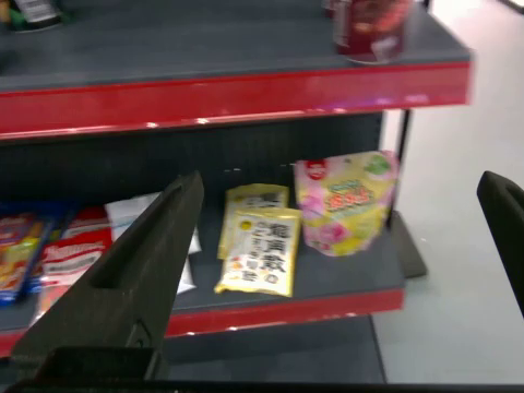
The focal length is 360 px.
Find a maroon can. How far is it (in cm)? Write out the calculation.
Pixel: (372, 27)
Endpoints: (334, 32), (404, 32)
Span in the image = 404 - 334 = 70 px
True span: about 6.2 cm
Depth = focal length * true span / span in the image = 360 * 6.2 / 70 = 31.9 cm
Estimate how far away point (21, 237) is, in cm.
69.4
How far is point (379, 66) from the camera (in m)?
0.327
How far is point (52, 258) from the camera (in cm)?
65.0
